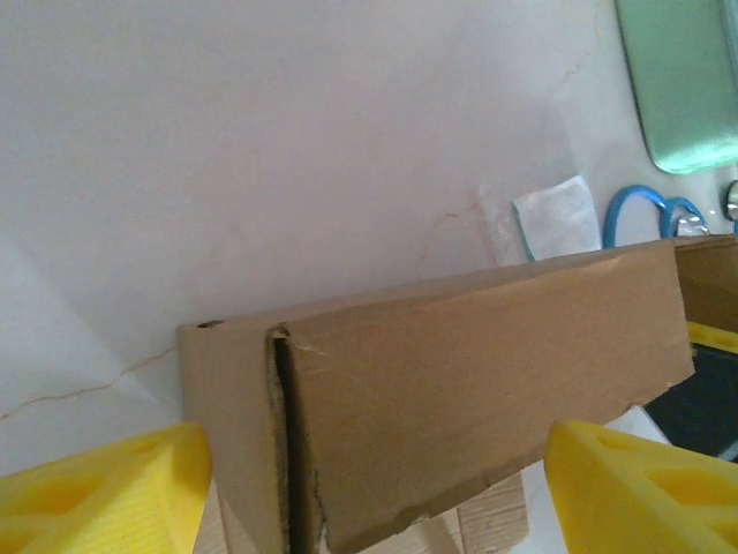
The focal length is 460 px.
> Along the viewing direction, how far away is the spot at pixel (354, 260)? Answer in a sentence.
That's 268 mm.
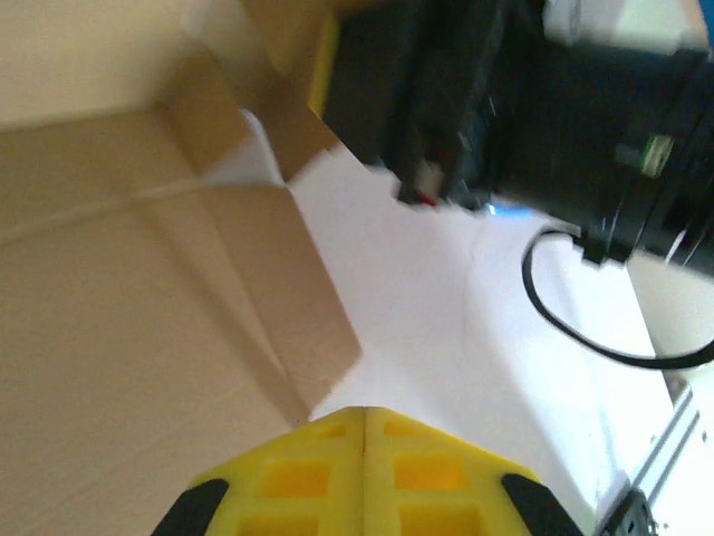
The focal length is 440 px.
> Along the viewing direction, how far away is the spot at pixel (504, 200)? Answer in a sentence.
That's 147 mm.
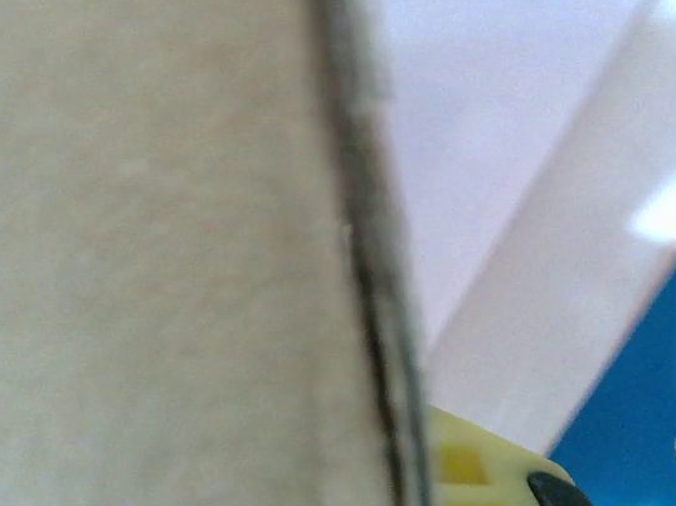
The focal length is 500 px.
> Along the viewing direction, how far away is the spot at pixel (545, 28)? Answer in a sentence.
That's 312 mm.
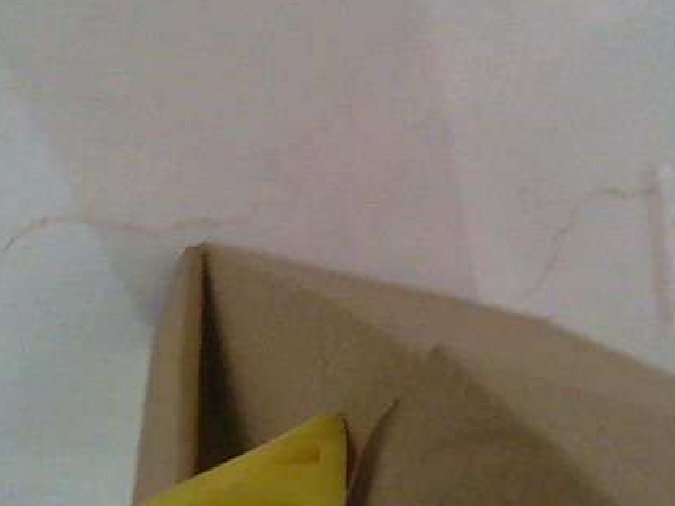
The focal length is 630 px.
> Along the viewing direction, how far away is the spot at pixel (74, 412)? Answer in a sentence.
That's 217 mm.
